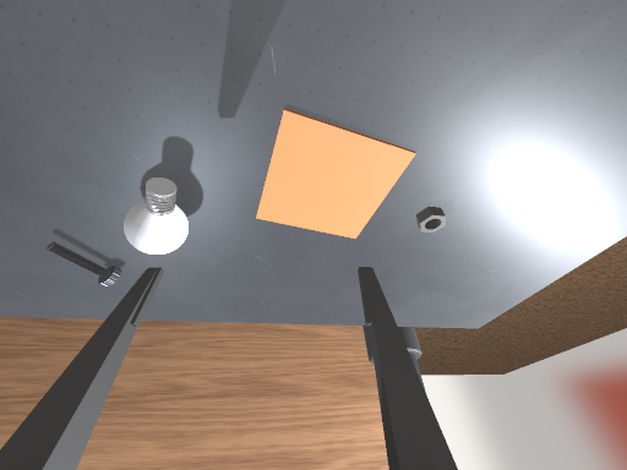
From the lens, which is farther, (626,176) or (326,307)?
(326,307)

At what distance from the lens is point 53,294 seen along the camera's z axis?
0.910 feet

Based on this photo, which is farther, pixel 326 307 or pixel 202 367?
pixel 202 367

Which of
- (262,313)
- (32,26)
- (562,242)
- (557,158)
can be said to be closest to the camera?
(32,26)

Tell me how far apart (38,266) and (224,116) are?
9.64 inches

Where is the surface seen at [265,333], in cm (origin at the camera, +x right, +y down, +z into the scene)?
(-11.9, 24.3, 63.9)

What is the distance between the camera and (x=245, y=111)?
0.145 m

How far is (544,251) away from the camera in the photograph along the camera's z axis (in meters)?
0.259

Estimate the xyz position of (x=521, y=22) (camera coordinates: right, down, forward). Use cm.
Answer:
(9.7, -9.9, 12.0)

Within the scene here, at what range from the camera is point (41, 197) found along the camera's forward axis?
18.2cm

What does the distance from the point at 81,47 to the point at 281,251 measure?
0.176 m

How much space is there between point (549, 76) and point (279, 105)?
0.145m

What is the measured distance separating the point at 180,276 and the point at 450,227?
0.261 metres

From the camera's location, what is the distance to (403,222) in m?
0.218

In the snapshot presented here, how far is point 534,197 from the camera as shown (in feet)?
0.668

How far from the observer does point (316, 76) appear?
13.3cm

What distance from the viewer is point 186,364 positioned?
1.859 ft
